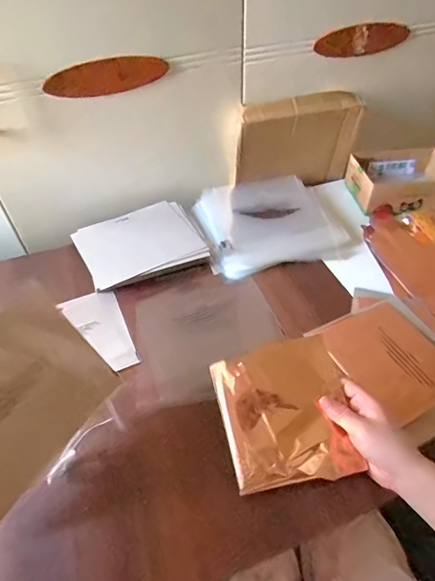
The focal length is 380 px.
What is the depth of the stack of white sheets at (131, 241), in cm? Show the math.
Opposite edges: (85, 264), (197, 227)
Actual size ≈ 21.0 cm
Size in pixels = √((197 − 85)² + (264 − 227)²) = 118 px
Depth = focal length × actual size ÷ size in pixels = 380 × 21.0 ÷ 118 = 67.6 cm
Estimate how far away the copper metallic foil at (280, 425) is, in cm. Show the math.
Opposite edges: (273, 343), (308, 481)
Actual size ≈ 16.1 cm
Size in pixels = √((308 − 273)² + (481 − 343)²) = 142 px
Depth = focal length × actual size ÷ size in pixels = 380 × 16.1 ÷ 142 = 43.1 cm
